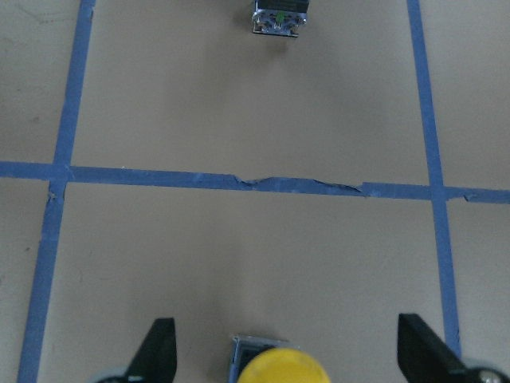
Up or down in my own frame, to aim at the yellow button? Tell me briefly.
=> The gripper should go down.
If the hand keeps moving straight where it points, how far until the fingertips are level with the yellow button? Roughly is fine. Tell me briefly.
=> 2 centimetres ahead.
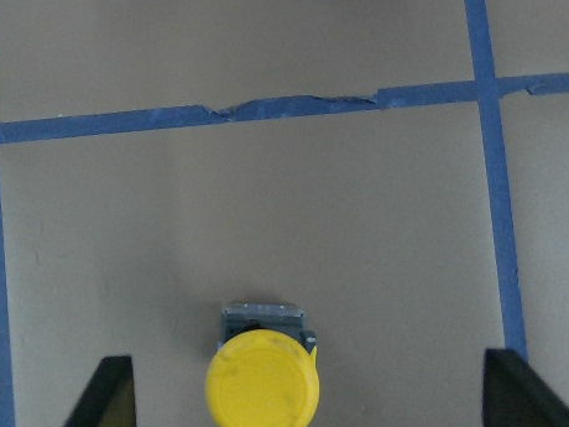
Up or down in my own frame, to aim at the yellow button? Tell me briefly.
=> The gripper should go down.
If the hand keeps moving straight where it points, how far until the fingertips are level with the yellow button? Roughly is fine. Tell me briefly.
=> 3 centimetres ahead.
